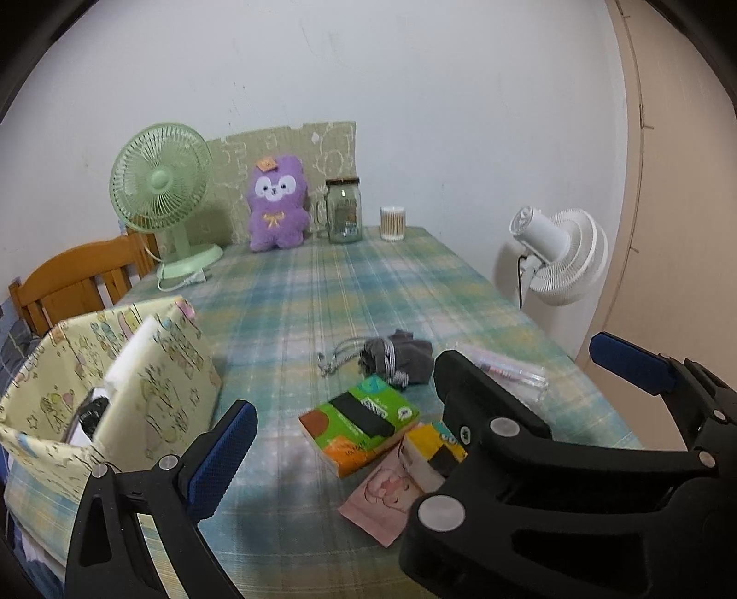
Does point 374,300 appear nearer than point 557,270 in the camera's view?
Yes

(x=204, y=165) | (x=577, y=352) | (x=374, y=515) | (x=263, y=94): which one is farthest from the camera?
(x=577, y=352)

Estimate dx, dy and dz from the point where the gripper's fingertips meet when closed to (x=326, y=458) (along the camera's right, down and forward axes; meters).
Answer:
(-0.029, 0.054, 0.038)

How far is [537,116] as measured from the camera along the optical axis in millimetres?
575

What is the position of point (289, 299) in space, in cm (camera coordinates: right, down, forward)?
(-11.6, -3.1, 38.7)

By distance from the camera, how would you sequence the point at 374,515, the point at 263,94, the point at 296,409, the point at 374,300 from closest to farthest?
the point at 374,515 < the point at 296,409 < the point at 374,300 < the point at 263,94

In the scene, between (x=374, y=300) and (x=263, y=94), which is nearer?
(x=374, y=300)

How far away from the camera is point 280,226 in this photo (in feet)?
1.81

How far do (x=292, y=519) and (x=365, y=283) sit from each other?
13.28 inches

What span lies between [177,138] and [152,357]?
47.0cm

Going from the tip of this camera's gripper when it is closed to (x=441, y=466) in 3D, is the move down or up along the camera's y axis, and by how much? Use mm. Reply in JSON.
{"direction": "down", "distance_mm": 47}

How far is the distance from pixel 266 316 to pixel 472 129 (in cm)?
69.3

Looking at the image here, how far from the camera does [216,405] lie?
0.729ft

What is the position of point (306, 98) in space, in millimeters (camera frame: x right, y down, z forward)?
(-151, -521, 497)

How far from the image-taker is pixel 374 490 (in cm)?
15.5

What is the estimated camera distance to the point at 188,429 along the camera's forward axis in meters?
0.16

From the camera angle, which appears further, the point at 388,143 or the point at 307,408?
the point at 388,143

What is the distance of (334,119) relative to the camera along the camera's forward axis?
1.771 feet

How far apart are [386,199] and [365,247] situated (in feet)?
0.63

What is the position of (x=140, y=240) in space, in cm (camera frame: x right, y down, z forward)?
(-60.5, -21.3, 53.5)

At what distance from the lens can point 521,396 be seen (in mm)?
221

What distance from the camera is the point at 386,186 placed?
0.65 meters

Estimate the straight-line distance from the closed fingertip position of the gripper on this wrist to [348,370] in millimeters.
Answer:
136

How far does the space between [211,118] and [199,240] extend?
0.32 m

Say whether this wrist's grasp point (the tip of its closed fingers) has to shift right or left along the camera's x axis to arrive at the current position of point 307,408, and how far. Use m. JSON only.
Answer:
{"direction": "left", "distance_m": 0.053}

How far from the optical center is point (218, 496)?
0.233 ft

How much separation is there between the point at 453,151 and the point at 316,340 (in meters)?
0.63
